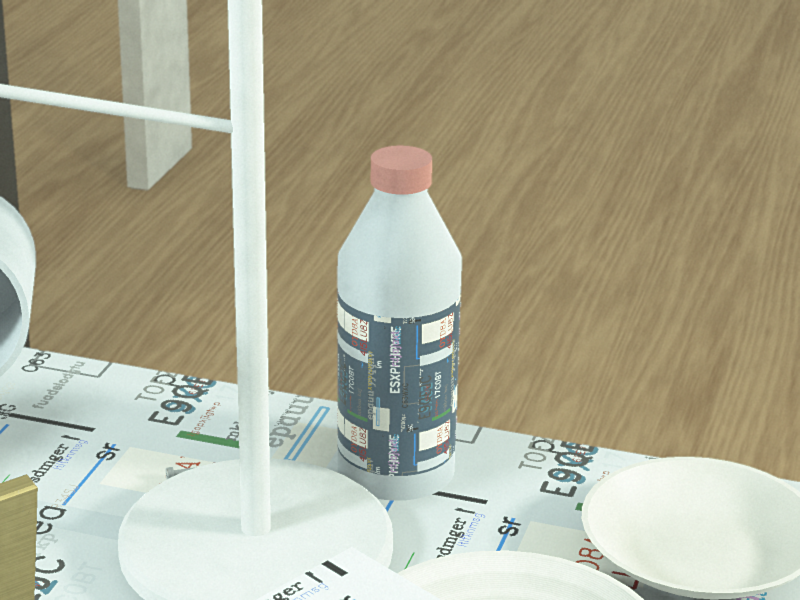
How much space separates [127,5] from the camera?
8.841 feet

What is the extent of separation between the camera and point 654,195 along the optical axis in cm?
283.6

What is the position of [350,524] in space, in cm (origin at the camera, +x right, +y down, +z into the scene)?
(-2.5, 11.1, 98.2)

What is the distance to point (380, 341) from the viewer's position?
3.231 feet

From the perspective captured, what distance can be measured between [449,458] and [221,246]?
1.660 meters

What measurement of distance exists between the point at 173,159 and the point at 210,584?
199.7 cm

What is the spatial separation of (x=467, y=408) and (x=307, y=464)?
1.274 meters

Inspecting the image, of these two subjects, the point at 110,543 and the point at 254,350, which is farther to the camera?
the point at 110,543

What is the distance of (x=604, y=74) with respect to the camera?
3.260 meters

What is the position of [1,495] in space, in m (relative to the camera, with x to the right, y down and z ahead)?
(-0.137, 0.067, 0.681)

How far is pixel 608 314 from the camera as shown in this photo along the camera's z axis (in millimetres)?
2510

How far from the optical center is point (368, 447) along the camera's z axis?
1.016 meters

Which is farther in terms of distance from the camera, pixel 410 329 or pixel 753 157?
pixel 753 157

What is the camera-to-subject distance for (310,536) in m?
0.972

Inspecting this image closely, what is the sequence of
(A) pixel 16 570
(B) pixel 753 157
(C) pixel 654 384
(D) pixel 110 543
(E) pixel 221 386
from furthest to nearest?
(B) pixel 753 157
(C) pixel 654 384
(E) pixel 221 386
(D) pixel 110 543
(A) pixel 16 570

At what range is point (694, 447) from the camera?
2.229m

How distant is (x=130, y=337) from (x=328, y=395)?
28.2cm
